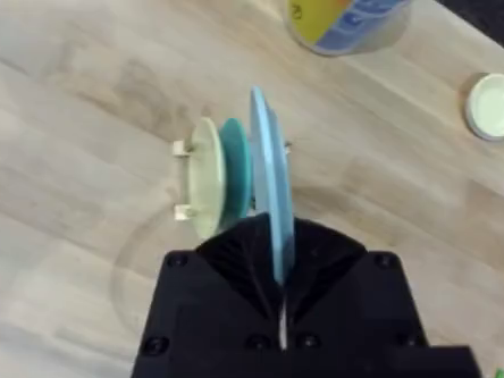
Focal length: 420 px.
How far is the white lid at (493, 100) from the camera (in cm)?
53.3
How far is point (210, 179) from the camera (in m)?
0.38
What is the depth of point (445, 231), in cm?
53.3
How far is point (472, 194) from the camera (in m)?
0.54
